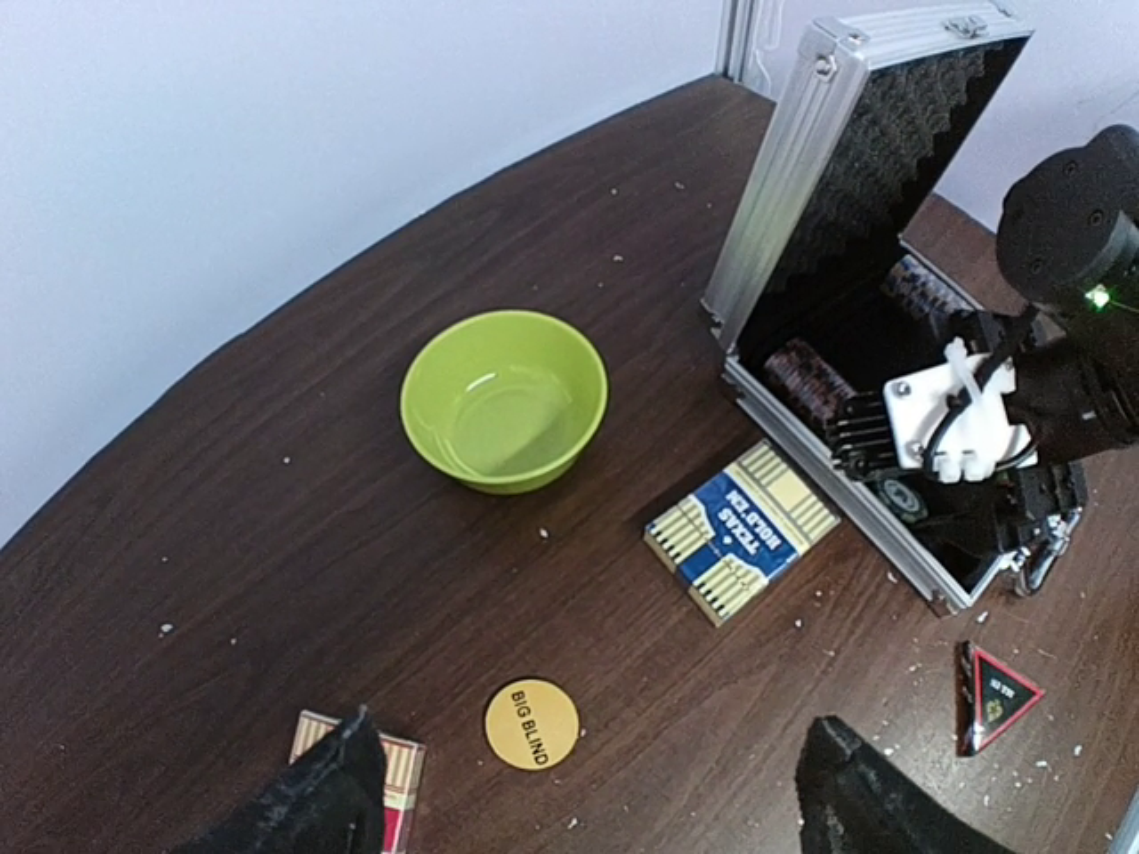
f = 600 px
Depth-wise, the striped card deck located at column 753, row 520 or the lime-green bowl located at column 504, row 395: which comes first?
The striped card deck.
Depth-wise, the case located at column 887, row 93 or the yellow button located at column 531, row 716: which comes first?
The case.
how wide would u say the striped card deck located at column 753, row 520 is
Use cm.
Approx. 6.6 centimetres.
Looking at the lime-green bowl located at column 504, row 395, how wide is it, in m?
Approx. 0.109 metres.
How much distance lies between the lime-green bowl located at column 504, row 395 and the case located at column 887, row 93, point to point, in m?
Approx. 0.276 metres.
